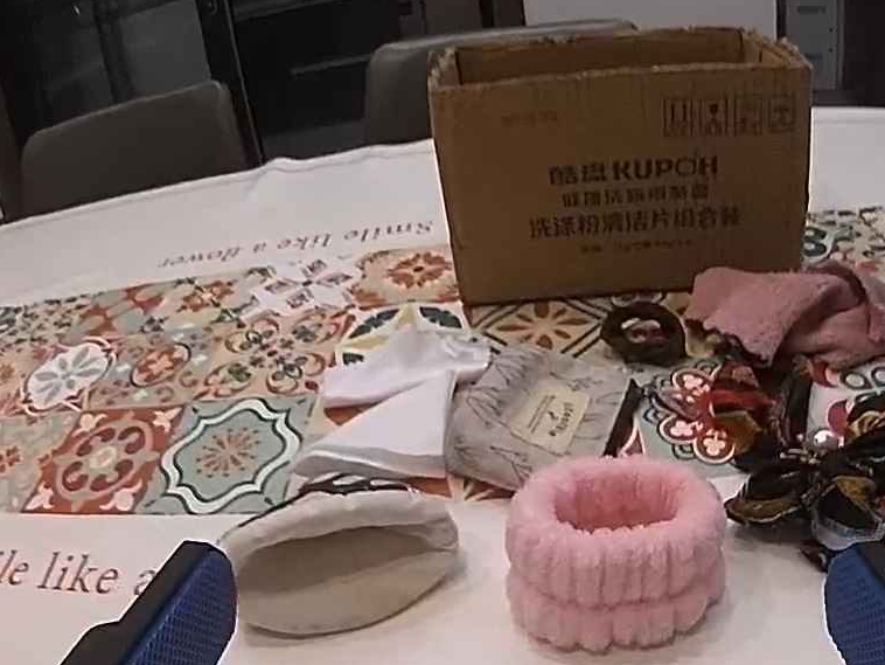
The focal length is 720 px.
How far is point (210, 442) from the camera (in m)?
0.39
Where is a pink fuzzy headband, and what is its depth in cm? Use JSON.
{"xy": [611, 568], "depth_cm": 23.9}
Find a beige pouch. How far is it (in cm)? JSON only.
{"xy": [339, 562], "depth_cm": 27.8}
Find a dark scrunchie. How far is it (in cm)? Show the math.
Pixel: (642, 327)
Opposite edges: (599, 329), (685, 335)
Size in the image = √((685 - 599)² + (335 - 329)²) = 86 px
Physical size ≈ 5.2 cm
Depth = focal length · physical size / size in the image = 720 · 5.2 / 86 = 43.5 cm
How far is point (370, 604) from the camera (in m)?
0.28
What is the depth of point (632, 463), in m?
0.28
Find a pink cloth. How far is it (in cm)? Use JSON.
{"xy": [813, 309], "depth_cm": 39.5}
